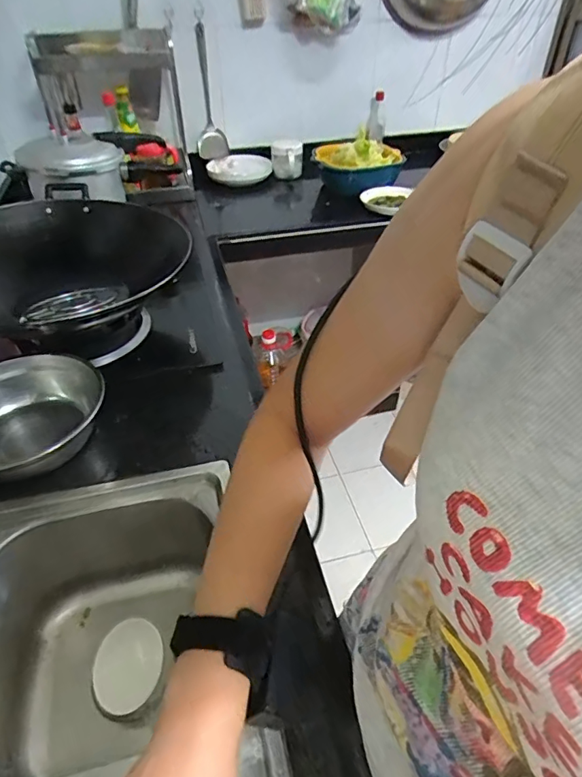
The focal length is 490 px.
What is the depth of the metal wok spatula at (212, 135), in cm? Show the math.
Edges: (202, 21), (205, 161)
Actual size ≈ 39.1 cm
Size in the image = √((205 - 202)² + (161 - 21)²) = 140 px
Depth = focal length × actual size / size in the image = 490 × 39.1 / 140 = 136.8 cm
